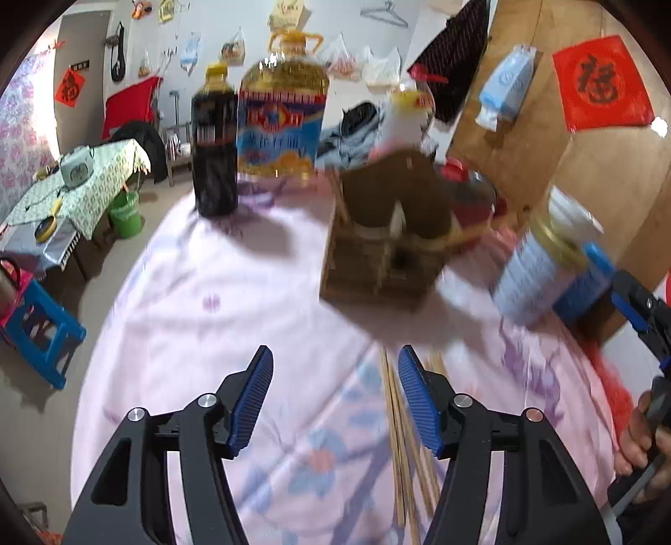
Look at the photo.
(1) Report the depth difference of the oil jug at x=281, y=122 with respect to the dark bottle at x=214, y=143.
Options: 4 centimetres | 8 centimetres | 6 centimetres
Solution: 6 centimetres
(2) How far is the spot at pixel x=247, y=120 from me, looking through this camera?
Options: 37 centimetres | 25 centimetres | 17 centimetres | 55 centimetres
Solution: 37 centimetres
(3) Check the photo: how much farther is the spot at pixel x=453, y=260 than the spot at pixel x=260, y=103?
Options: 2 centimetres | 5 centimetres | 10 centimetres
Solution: 10 centimetres
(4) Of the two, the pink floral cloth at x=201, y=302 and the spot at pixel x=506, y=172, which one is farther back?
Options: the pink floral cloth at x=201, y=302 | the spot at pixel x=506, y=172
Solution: the spot at pixel x=506, y=172
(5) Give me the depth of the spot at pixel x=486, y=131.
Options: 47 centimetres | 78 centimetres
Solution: 78 centimetres
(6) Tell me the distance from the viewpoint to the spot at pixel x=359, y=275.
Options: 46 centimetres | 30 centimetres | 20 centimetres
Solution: 30 centimetres
